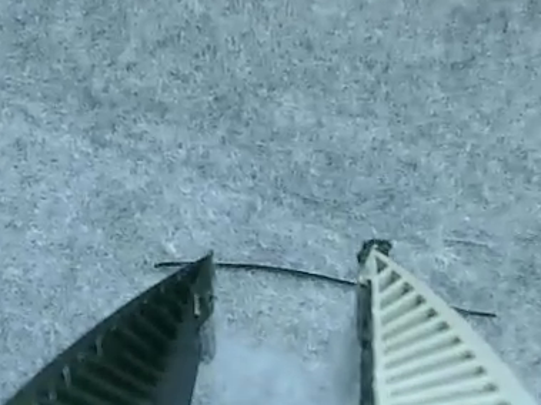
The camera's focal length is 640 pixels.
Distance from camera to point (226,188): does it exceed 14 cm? yes
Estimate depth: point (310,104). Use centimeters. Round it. 21
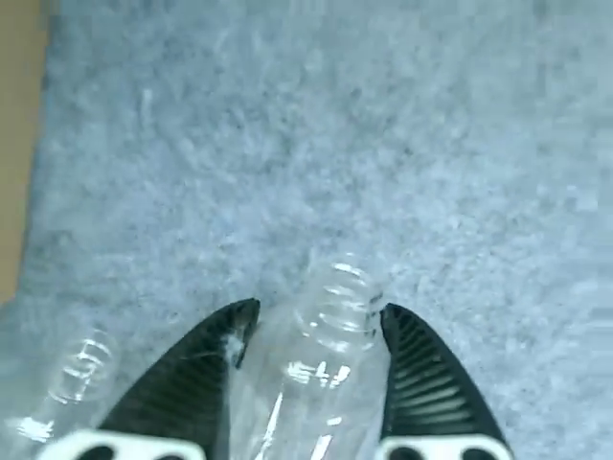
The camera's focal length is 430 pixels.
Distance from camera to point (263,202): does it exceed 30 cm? no
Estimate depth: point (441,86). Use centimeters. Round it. 13
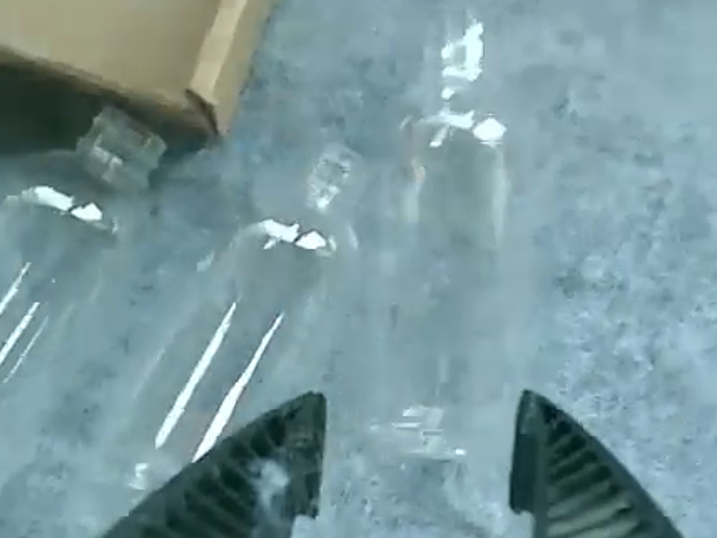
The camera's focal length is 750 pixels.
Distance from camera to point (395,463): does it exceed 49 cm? no
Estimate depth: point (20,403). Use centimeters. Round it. 21
